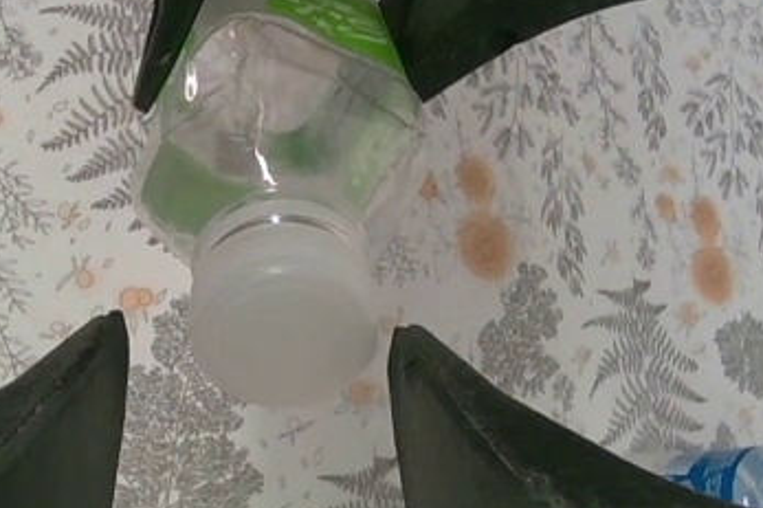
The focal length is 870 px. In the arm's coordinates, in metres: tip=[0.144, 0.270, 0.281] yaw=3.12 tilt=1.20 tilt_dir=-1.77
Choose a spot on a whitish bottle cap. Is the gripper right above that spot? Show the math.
Whitish bottle cap: at (284, 311)
Spot straight below the gripper: (258, 343)
Error right in the image ≈ 0.002 m
Error up in the image ≈ 0.005 m
Image right, in the arm's axes = (cos(yaw), sin(yaw)) = (cos(3.12), sin(3.12)) = (-1.000, 0.022)
Image up, in the arm's axes = (-sin(yaw), cos(yaw)) = (-0.022, -1.000)
Move = error right × image right + error up × image up = 0.002 × (-1.000, 0.022) + 0.005 × (-0.022, -1.000) = (-0.002, -0.005) m
Target = tip + move = (0.144, 0.270) + (-0.002, -0.005) = (0.142, 0.265) m
Length of the move = √((-0.002)² + (-0.005)²) = 0.005 m
Lined up (within 0.02 m)? 0.005 < 0.02, so yes
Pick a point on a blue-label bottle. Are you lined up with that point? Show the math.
Blue-label bottle: at (737, 478)
Spot straight below the gripper: (258, 343)
Error right in the image ≈ 0.319 m
Error up in the image ≈ -0.018 m
Image right, in the arm's axes = (cos(yaw), sin(yaw)) = (cos(3.12), sin(3.12)) = (-1.000, 0.022)
Image up, in the arm's axes = (-sin(yaw), cos(yaw)) = (-0.022, -1.000)
Move = error right × image right + error up × image up = 0.319 × (-1.000, 0.022) + (-0.018) × (-0.022, -1.000) = (-0.319, 0.025) m
Target = tip + move = (0.144, 0.270) + (-0.319, 0.025) = (-0.175, 0.295) m
Length of the move = √((-0.319)² + 0.025²) = 0.320 m
Lined up (within 0.02 m)? 0.320 ≥ 0.02, so no
